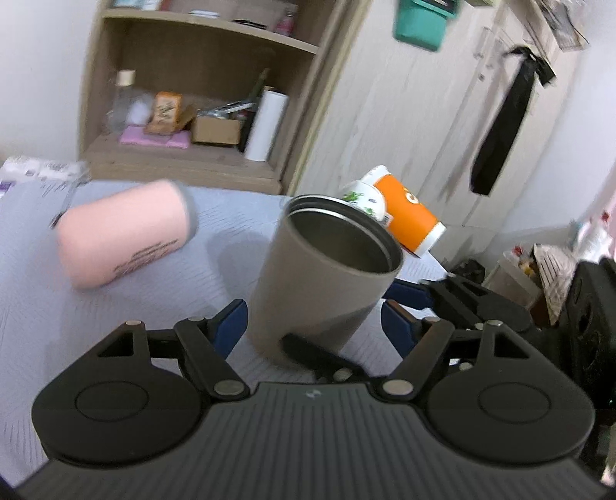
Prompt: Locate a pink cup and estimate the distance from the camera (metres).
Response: (123, 235), 0.17 meters

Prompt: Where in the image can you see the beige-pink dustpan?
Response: Beige-pink dustpan not visible

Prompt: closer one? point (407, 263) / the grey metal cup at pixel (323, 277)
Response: grey metal cup at pixel (323, 277)

